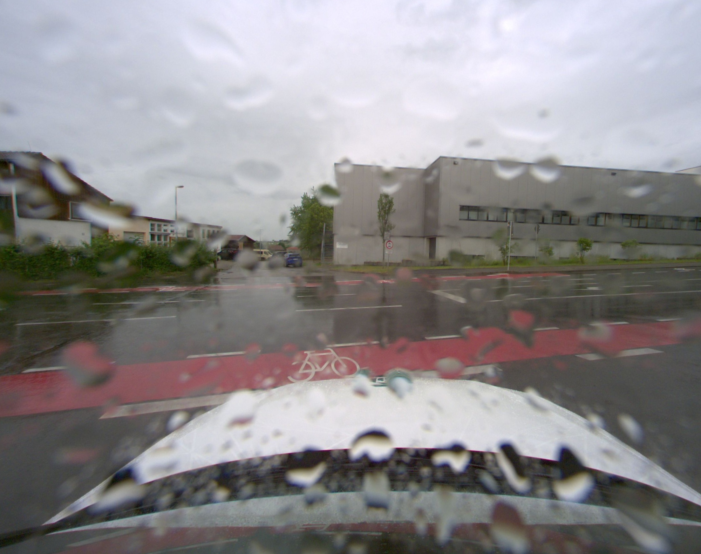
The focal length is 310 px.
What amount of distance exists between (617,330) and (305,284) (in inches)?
477

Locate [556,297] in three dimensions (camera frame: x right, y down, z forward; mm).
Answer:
(7111, 681, 10003)

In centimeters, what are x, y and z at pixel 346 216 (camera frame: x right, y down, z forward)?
(-28, -646, 3320)

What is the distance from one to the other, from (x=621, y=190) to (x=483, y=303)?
1270 inches

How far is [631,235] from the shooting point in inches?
1155

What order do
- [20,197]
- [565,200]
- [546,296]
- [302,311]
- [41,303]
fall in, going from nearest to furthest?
[302,311] < [546,296] < [41,303] < [20,197] < [565,200]

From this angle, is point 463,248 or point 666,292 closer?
point 666,292

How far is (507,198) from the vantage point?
28.4 m

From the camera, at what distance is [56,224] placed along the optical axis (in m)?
25.9

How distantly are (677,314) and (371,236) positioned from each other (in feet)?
90.6

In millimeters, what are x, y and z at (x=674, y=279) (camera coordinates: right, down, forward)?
(16772, 143, 14404)

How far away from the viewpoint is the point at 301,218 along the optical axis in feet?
252

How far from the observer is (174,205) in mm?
22431

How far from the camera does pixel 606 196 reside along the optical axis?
28707 millimetres

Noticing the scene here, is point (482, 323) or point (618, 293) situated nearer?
point (482, 323)

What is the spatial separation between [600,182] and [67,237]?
48.3 metres

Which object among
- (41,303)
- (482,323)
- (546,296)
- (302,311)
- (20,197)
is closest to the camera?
(482,323)

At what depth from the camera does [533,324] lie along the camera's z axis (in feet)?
21.3

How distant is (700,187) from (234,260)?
58.8m

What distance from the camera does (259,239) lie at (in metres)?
59.6

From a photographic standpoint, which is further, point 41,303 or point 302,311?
point 41,303

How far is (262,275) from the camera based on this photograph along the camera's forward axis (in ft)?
71.9

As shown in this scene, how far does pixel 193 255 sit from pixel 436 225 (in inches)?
825
